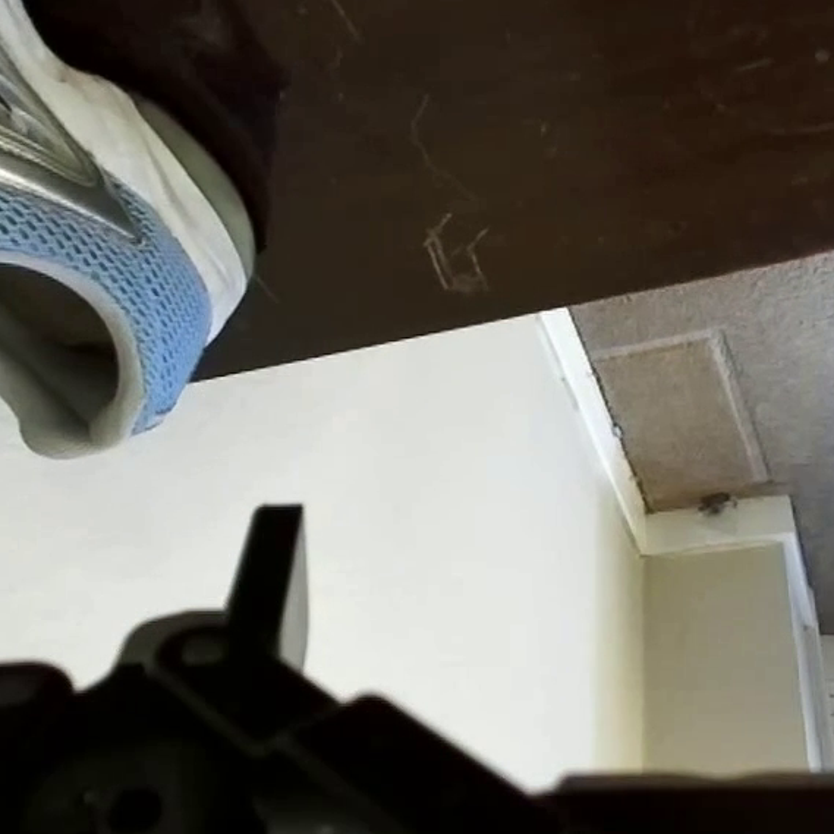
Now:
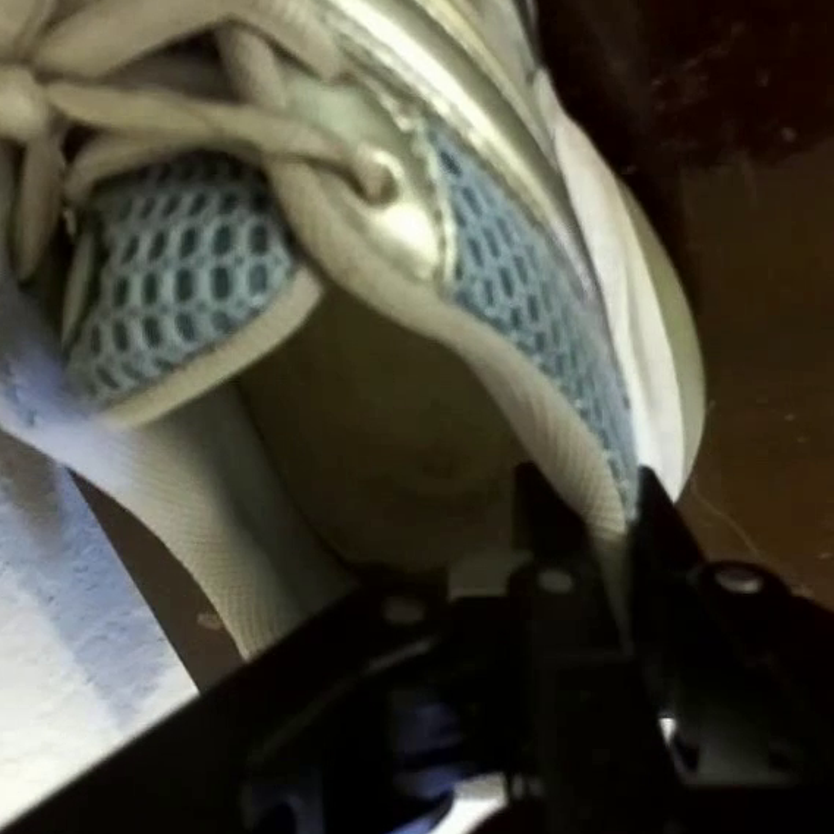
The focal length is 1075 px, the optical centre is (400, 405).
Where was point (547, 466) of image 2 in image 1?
moved
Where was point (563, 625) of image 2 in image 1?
on the gripper
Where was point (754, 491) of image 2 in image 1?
[465, 161]
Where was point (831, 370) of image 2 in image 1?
[500, 68]
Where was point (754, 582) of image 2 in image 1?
on the gripper
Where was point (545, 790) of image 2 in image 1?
on the gripper
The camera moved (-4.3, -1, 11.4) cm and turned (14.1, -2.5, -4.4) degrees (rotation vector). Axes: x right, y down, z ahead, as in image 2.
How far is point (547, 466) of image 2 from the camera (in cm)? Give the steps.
In image 1: it moved, so can't triangulate
Depth by eye ≈ 14.2 cm
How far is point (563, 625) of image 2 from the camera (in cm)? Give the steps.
In image 1: it moves with the camera, so can't triangulate
Depth by eye ≈ 11.8 cm
